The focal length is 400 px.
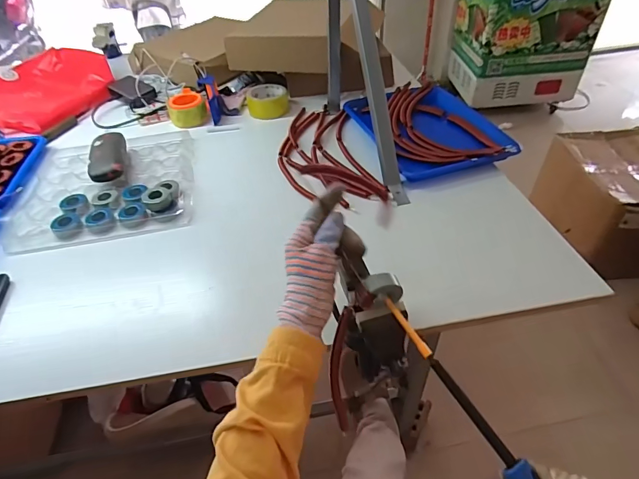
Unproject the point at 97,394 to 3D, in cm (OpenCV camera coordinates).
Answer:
(-47.9, 33.5, 85.8)

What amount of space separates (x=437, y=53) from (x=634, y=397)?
2.20m

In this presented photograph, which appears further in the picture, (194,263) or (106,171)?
(194,263)

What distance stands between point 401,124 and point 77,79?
2.926 feet

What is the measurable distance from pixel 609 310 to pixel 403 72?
3.377 feet

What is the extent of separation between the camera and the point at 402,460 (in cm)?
78.1

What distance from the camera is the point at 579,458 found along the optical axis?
1207 mm

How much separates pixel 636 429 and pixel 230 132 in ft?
4.66

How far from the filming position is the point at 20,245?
65.1 cm

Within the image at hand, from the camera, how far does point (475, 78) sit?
217.2 centimetres

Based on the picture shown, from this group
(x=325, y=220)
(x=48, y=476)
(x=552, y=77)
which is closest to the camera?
(x=325, y=220)

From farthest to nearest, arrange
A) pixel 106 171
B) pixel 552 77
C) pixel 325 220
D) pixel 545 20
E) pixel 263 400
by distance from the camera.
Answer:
1. pixel 552 77
2. pixel 545 20
3. pixel 106 171
4. pixel 325 220
5. pixel 263 400

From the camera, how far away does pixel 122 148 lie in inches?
30.41

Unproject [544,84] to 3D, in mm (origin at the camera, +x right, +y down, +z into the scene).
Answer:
(1208, -830, 2149)

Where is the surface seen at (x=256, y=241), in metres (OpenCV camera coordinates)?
(-0.157, 0.004, 0.989)

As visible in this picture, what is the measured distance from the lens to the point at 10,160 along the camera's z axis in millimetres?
795

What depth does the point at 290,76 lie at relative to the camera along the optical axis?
1006 mm

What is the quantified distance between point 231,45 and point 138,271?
1.815ft

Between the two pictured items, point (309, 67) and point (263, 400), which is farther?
point (309, 67)

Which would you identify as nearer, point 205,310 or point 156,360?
point 156,360

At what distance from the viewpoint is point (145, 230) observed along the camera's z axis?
668 mm

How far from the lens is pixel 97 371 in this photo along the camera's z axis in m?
0.74

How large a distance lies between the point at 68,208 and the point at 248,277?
17.01 inches
